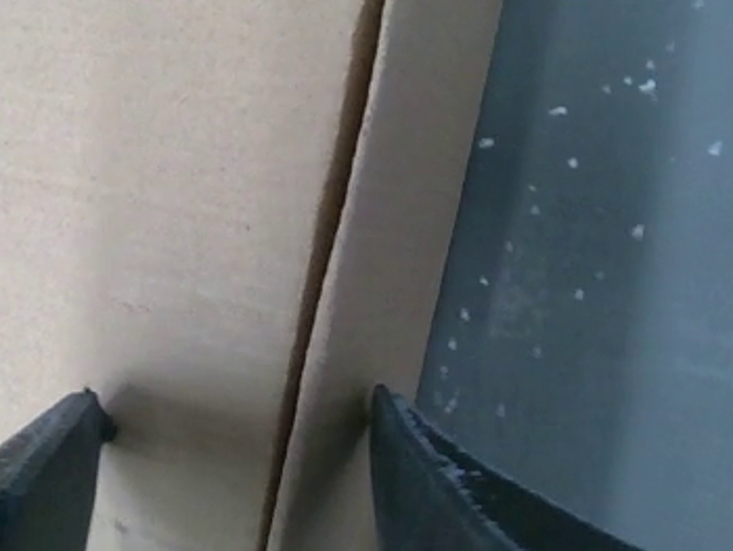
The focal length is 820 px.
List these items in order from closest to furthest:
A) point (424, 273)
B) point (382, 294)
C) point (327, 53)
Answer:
point (327, 53)
point (382, 294)
point (424, 273)

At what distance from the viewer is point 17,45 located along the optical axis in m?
0.15

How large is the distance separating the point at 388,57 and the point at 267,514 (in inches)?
2.94

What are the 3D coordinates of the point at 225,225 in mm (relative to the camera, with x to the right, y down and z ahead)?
(-23, -8, 133)

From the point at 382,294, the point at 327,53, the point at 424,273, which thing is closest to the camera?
the point at 327,53

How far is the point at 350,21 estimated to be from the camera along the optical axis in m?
0.12

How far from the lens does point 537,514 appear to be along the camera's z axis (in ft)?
0.31

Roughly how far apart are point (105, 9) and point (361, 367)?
0.08 m

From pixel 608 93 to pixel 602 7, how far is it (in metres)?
0.02

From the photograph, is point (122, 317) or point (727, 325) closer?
point (122, 317)

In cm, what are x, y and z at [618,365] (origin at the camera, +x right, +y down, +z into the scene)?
(5.1, 1.8, 17.4)

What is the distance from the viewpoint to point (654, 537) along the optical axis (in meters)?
0.17

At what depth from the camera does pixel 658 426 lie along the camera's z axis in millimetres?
171

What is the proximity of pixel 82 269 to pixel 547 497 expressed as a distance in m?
0.11

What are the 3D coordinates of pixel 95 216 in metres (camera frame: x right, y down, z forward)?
(-0.049, -0.011, 0.143)

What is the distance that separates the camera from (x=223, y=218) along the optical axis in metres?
0.13

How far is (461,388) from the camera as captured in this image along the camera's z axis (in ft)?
0.61

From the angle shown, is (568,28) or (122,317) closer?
(122,317)

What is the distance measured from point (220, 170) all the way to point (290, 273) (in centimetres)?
2.1

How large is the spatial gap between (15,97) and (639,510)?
0.485 feet

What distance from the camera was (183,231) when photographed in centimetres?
13.6

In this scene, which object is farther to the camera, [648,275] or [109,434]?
[648,275]

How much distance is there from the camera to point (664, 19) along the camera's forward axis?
173 millimetres
